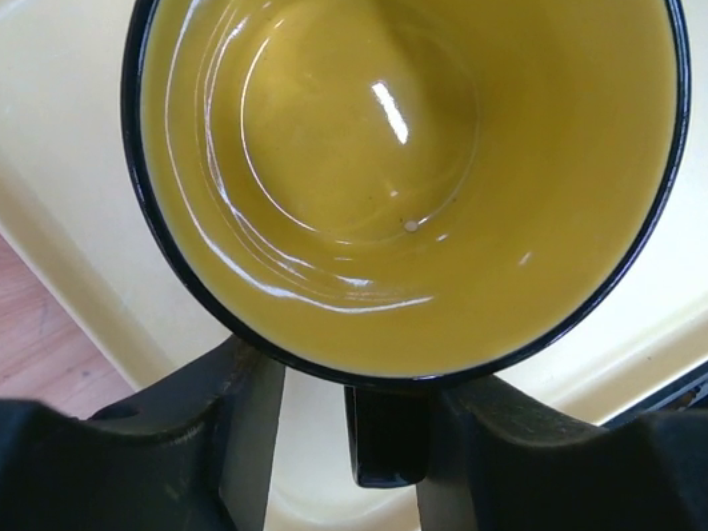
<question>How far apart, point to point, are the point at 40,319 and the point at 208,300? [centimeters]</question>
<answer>Estimated: 11.9 centimeters.</answer>
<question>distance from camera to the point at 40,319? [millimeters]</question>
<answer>Maybe 167 millimeters.</answer>
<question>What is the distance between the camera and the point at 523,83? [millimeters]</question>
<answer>112 millimeters or so.</answer>
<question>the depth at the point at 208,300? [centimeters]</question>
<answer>7.9 centimeters, roughly.</answer>
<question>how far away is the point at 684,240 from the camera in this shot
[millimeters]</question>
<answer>Depth: 183 millimeters.</answer>
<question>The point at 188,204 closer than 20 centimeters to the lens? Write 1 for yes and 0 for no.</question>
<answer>1</answer>
